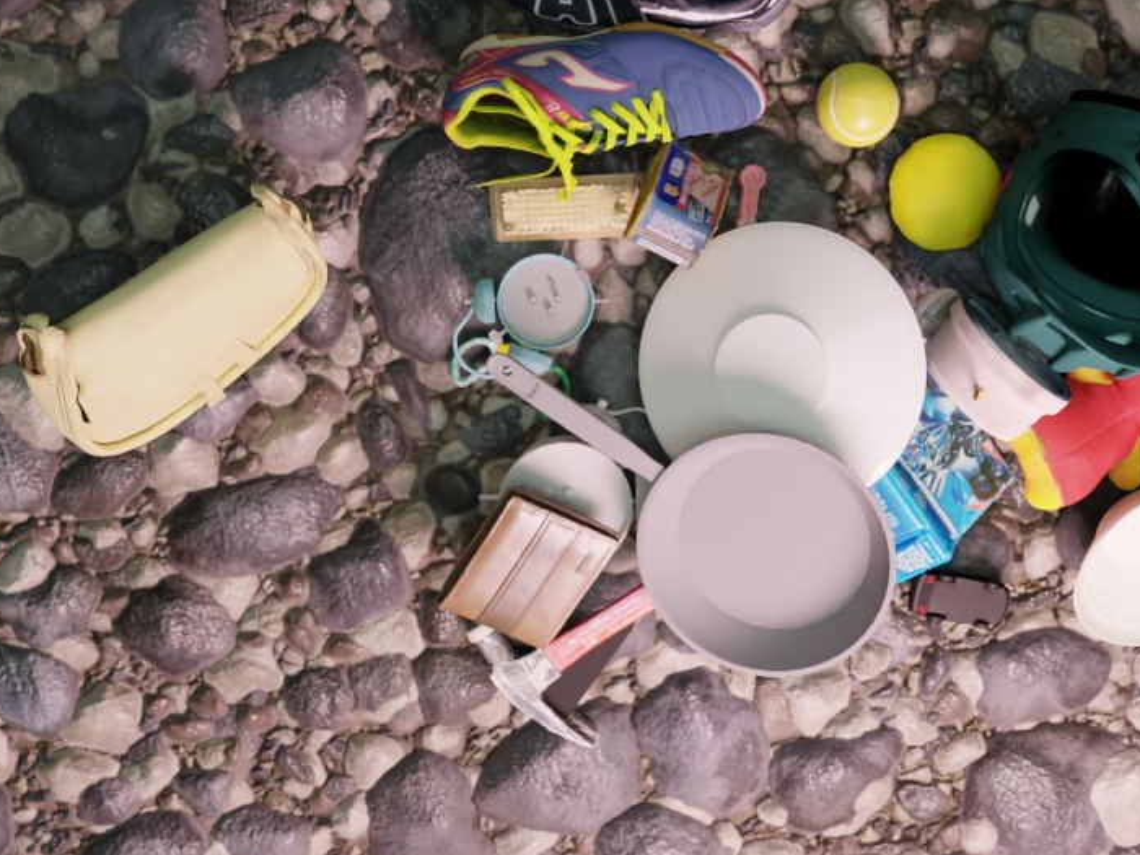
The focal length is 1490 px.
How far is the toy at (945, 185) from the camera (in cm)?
120.6
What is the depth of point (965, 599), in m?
1.252
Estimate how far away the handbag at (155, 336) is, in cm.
108.6
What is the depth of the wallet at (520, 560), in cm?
116.4
